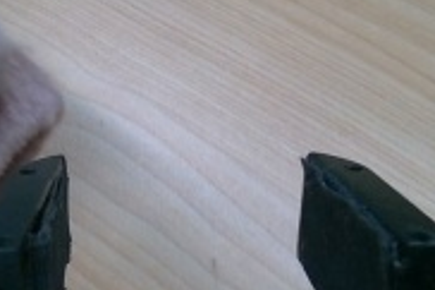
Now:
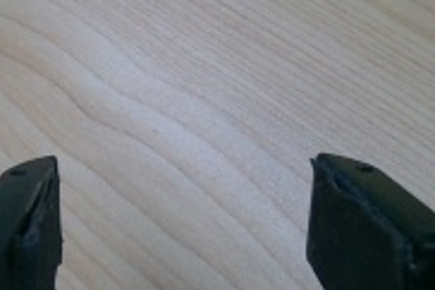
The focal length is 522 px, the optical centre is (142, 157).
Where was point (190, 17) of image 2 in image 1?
[128, 31]
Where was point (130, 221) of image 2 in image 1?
[84, 195]
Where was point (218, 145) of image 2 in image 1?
[154, 130]
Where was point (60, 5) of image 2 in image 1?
[20, 26]
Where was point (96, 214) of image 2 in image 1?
hidden
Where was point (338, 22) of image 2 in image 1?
[249, 29]
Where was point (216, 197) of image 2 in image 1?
[153, 171]
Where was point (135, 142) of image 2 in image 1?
[86, 133]
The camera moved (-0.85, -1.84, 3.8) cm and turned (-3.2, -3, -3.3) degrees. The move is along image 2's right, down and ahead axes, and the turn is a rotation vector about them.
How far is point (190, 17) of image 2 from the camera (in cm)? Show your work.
Match in image 1: (128, 31)
Lens distortion: small
Corrected for the turn = (128, 31) rotated by (3.2, 3, 3.3) degrees = (164, 0)
Disparity in x = 164 − 190 = -26 px
Pixels from centre = 164 − 142 = 22 px
Depth = (focal length × move right − pixels from centre × move ahead) / disparity = (522 × (-0.85) − 22 × 3.8) / (-26) = (-443.7 − 83.6) / (-26) = -527.3 / (-26) = 20.3 cm
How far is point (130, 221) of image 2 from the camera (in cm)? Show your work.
Match in image 1: (84, 195)
Lens distortion: small
Corrected for the turn = (84, 195) rotated by (3.2, 3, 3.3) degrees = (110, 163)
Disparity in y = 163 − 221 = -58 px
Pixels from centre = 163 − 157 = 6 px
Depth = (focal length × move down − pixels from centre × move ahead) / disparity = (522 × (-1.84) − 6 × 3.8) / (-58) = (-960.48 − 22.8) / (-58) = -983.28 / (-58) = 17.0 cm
